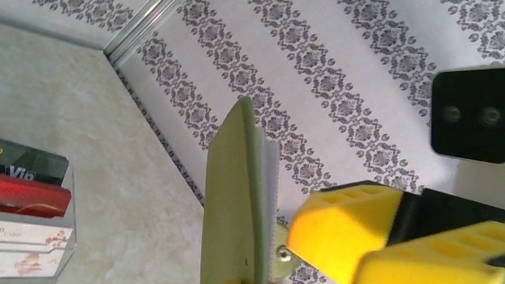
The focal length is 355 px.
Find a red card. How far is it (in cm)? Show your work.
Location: (20, 191)
Endpoints: (17, 213), (24, 180)
Size in pixels = √((24 - 17)² + (213 - 180)²) = 34 px
Actual size ≈ 3.3 cm
Depth = focal length · actual size / size in pixels = 355 · 3.3 / 34 = 34.5 cm
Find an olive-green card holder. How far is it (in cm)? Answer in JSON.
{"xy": [229, 191], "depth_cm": 9.6}
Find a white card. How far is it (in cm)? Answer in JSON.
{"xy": [20, 247], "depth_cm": 33.4}
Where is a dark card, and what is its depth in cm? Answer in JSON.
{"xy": [24, 161], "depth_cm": 35.7}
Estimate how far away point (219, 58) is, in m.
0.757
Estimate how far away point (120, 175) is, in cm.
57.0
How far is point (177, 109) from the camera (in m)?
0.803
